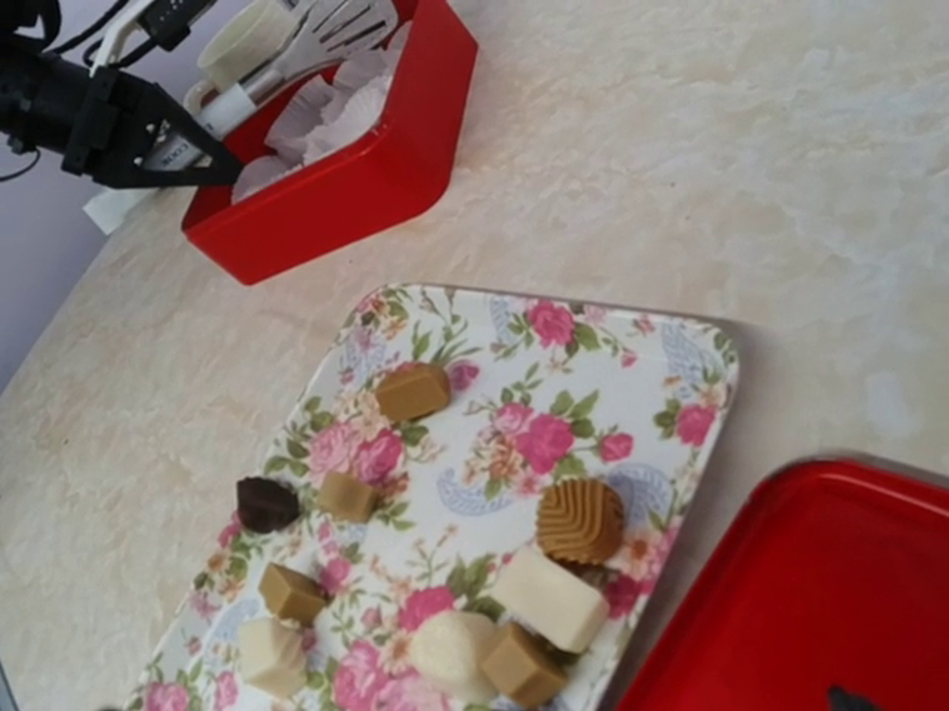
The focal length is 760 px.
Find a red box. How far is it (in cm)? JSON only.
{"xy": [390, 177], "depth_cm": 41.4}
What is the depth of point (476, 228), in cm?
39.6
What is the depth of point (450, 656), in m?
0.24
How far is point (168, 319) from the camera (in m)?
0.57
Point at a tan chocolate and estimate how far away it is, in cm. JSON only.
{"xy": [294, 596], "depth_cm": 29.3}
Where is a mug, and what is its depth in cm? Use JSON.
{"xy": [258, 30], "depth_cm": 59.0}
